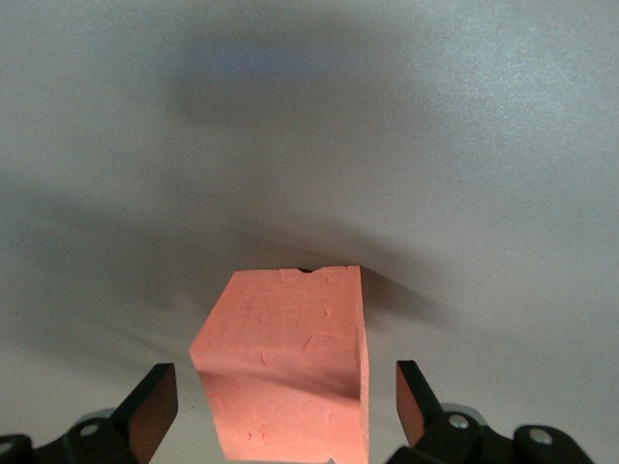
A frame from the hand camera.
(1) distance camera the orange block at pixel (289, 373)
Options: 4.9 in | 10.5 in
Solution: 4.9 in
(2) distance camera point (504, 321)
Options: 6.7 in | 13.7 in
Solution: 6.7 in
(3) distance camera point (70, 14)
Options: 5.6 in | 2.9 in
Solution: 5.6 in
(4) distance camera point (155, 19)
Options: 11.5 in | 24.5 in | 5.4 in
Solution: 5.4 in
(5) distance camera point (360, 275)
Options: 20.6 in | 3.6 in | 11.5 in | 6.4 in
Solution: 6.4 in
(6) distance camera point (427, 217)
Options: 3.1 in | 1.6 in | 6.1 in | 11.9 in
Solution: 6.1 in
